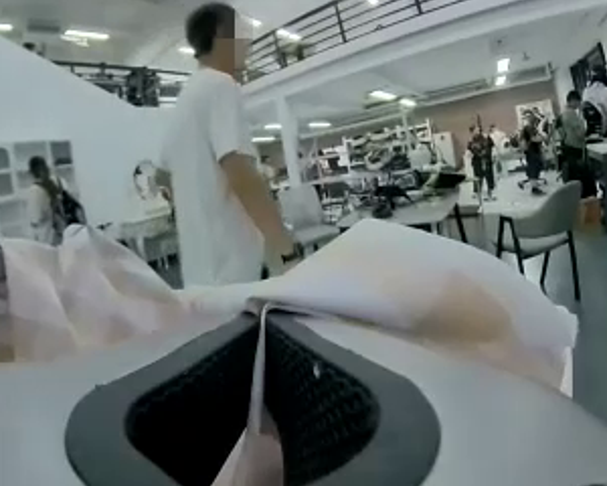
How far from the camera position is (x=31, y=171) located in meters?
2.263

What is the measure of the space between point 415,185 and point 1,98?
376.9 centimetres

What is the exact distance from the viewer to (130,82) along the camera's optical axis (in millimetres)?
4385

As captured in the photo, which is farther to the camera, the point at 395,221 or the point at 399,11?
the point at 399,11

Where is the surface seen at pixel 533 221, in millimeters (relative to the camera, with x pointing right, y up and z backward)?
(1183, 57, -1407)

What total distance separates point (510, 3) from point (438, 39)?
0.938 metres

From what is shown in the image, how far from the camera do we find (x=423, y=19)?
283.0cm

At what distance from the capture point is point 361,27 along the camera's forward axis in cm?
355.3

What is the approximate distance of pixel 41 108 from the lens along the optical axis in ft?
7.425

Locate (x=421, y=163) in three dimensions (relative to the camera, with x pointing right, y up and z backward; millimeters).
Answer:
(749, 476, -1817)

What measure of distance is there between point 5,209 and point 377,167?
442.5 centimetres

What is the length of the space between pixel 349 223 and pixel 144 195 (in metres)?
3.004

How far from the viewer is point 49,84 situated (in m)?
2.298

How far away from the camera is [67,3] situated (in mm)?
3564

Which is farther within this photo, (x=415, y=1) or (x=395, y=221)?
(x=415, y=1)

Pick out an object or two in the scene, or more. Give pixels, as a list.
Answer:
- cloth (411, 278)

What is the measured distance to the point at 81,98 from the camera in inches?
105.77
